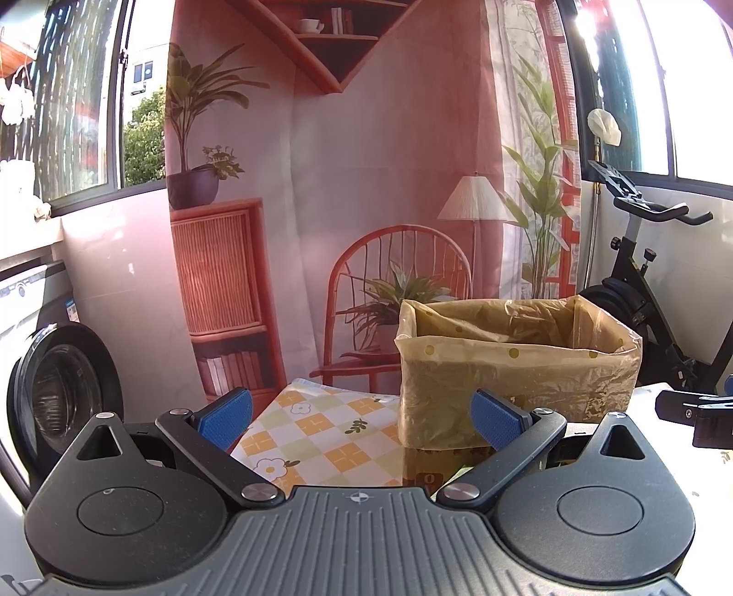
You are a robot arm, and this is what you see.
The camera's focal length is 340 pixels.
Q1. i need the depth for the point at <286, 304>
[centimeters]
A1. around 76.8 centimeters

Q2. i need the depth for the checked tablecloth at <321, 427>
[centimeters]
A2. around 58.1 centimeters

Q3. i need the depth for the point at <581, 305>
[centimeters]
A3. around 46.0 centimeters

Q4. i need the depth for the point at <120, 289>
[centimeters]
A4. around 92.5 centimeters

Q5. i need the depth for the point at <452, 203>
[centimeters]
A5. around 82.2 centimeters

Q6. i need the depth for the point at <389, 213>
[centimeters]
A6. around 78.2 centimeters

